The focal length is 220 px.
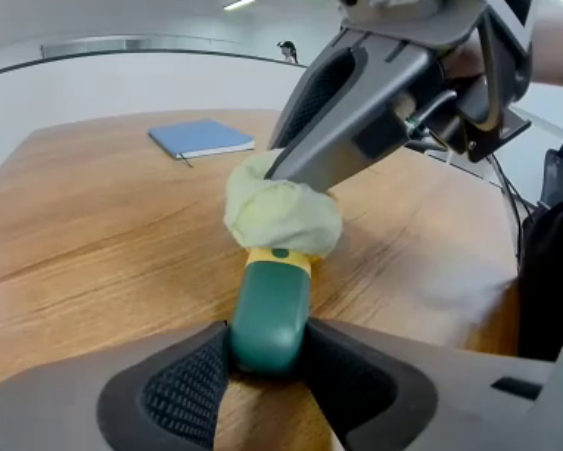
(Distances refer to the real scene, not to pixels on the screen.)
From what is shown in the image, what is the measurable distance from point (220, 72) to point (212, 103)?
13.4 centimetres

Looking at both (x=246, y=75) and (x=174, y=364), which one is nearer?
(x=174, y=364)

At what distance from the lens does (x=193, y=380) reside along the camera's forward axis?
7.3 cm

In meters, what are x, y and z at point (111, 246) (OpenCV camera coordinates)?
(-0.130, 0.018, 0.145)

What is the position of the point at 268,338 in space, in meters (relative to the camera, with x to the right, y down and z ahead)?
(-0.005, 0.054, 0.102)

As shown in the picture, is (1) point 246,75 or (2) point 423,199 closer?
(2) point 423,199

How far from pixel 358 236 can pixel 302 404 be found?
153 mm

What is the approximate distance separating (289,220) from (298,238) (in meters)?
0.01

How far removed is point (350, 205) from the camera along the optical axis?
0.26m

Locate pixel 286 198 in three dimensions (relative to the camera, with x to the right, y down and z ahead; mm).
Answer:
(3, -15, 118)

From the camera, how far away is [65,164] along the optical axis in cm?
25.4

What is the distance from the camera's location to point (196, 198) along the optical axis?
0.22 metres

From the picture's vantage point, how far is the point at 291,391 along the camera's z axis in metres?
0.09

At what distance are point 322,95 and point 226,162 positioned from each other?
222 millimetres

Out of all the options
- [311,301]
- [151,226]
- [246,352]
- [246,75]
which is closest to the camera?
[246,352]

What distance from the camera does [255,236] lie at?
0.386 ft

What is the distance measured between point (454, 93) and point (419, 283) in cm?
13.9

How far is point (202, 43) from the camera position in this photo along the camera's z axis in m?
4.30

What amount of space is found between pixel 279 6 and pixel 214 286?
6.16 m

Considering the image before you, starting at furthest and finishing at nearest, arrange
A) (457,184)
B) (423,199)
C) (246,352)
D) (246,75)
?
(246,75)
(457,184)
(423,199)
(246,352)

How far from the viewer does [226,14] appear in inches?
163.13

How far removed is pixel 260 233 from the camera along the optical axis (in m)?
0.12

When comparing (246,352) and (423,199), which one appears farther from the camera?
(423,199)
